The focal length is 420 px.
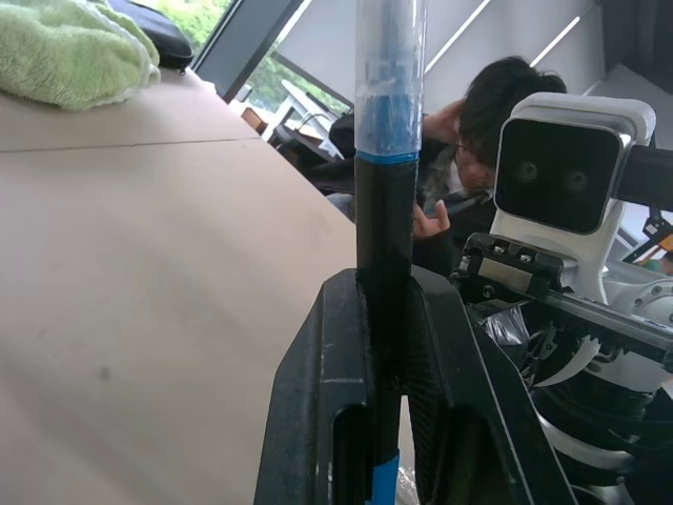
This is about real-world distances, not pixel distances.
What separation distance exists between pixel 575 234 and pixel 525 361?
0.165 feet

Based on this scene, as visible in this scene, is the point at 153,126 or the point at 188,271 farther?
the point at 153,126

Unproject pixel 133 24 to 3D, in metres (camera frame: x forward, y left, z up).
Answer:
(0.401, 0.199, 0.225)

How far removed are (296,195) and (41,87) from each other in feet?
0.99

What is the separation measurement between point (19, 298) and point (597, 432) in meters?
0.30

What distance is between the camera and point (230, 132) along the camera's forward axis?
553mm

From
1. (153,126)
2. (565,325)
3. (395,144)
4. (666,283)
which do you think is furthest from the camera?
(153,126)

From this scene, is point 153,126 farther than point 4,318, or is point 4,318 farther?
point 153,126

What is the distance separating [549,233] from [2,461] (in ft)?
0.68

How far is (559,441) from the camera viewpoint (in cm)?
23.2

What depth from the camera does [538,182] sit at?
0.15 metres

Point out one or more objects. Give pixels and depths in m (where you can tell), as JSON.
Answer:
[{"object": "pen", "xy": [385, 209], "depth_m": 0.077}, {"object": "seated person", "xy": [493, 117]}]

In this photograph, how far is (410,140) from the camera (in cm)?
7.4

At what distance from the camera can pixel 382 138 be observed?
7.4 cm

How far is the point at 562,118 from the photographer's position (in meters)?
0.14

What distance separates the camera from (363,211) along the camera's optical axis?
0.262 ft

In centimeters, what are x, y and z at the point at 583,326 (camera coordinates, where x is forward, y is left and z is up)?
(14.6, -8.7, -2.6)

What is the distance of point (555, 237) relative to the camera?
6.19 inches
